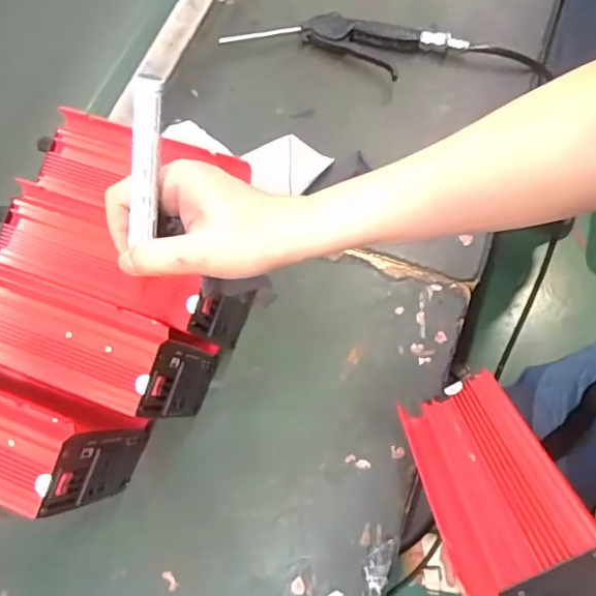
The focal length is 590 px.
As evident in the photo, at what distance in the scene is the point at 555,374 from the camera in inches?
24.25

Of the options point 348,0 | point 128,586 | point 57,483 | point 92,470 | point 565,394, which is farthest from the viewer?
point 348,0

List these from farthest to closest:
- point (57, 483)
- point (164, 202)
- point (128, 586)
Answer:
1. point (128, 586)
2. point (57, 483)
3. point (164, 202)

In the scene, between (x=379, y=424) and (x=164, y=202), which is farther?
(x=379, y=424)

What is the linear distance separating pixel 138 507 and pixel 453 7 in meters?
0.644

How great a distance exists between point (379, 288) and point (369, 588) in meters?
0.263

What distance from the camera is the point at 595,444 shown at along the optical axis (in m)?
0.441

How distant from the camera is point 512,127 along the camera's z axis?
35.8 cm

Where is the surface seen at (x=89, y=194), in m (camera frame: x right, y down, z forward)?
(-0.163, -0.081, 0.465)

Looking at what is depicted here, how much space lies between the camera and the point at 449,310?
0.564 metres

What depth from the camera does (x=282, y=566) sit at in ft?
1.576

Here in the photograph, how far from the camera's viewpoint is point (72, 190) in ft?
1.526

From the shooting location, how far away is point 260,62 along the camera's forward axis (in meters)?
0.681

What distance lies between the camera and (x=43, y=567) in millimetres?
481

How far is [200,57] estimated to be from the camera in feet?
2.229

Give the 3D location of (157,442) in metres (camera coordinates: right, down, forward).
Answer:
(-0.124, 0.128, 0.523)

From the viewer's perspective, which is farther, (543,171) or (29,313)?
(29,313)

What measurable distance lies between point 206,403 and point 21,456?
18.2cm

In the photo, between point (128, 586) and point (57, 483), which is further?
point (128, 586)

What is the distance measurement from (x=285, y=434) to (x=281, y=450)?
15 mm

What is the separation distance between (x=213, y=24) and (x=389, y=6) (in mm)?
210

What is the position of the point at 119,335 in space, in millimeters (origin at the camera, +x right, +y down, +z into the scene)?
(-124, 26, 411)

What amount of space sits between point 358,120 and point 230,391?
0.327 meters
